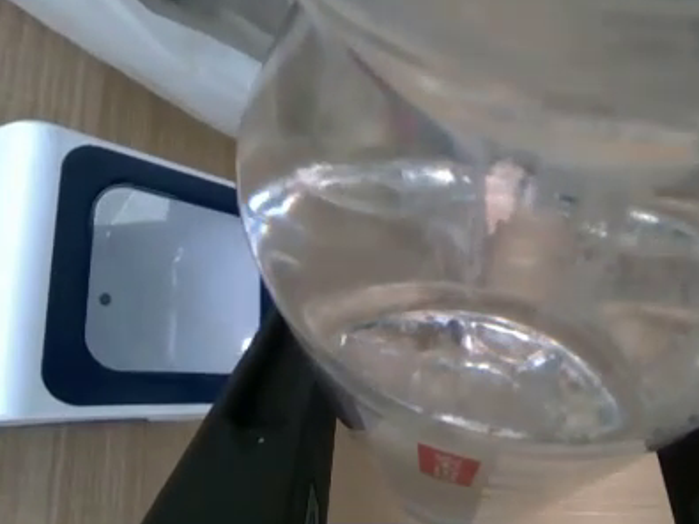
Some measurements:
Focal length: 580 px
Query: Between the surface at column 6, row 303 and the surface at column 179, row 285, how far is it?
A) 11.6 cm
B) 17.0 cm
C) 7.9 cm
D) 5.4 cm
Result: D
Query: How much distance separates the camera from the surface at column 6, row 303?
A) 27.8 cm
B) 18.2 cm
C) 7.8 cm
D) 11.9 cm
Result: B
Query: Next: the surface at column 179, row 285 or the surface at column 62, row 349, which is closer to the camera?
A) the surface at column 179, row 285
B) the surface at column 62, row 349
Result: B
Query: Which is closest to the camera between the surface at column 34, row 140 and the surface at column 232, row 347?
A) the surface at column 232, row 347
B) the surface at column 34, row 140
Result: B
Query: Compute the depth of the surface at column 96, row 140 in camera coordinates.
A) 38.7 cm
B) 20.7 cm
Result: B
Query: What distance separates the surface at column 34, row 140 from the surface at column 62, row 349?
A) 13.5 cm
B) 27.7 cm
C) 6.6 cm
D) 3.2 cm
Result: C
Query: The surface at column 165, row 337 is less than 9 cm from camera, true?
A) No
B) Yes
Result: A
